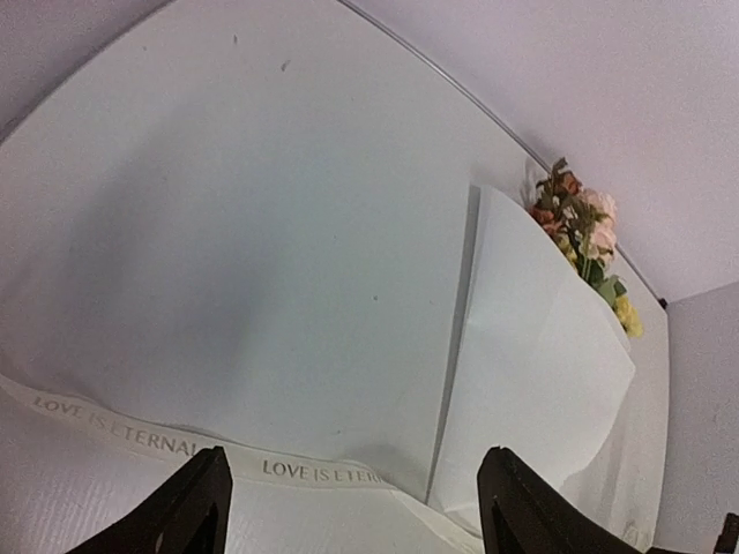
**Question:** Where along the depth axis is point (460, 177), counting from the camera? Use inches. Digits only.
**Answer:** 18.0

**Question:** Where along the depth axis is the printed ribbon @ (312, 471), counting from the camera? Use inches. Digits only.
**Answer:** 10.4

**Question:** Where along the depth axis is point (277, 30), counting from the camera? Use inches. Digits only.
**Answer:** 15.3

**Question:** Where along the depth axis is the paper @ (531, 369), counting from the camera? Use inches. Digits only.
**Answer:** 14.3

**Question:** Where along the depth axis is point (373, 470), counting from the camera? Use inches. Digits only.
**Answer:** 11.4

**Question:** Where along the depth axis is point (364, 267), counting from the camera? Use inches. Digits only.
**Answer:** 13.6

